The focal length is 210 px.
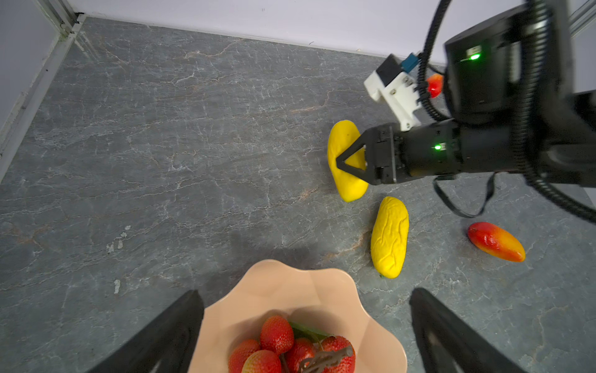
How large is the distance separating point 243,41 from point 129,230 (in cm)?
42.0

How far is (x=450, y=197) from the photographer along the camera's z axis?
41.2cm

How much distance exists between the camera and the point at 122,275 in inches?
10.46

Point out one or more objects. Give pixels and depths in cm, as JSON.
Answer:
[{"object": "peach scalloped plastic bowl", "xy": [274, 283], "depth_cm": 25.0}, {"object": "ribbed yellow fruit", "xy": [390, 237], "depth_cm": 30.7}]

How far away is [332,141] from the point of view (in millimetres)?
328

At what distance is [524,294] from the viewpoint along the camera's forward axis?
0.361 metres

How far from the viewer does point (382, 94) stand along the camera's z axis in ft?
0.864

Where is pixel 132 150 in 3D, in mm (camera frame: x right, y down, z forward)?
(-267, -48, 331)

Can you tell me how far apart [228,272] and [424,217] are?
1.122ft

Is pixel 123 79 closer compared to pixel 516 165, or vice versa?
pixel 516 165

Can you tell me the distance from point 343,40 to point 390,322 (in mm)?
578

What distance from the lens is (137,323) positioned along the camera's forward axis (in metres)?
0.250

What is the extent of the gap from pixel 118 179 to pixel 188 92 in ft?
0.606

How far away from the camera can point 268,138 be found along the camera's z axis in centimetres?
38.6

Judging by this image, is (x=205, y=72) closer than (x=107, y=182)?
No

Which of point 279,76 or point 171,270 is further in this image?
point 279,76

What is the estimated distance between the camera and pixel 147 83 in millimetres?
385

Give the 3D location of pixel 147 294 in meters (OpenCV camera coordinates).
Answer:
(-0.193, 0.130, 0.263)
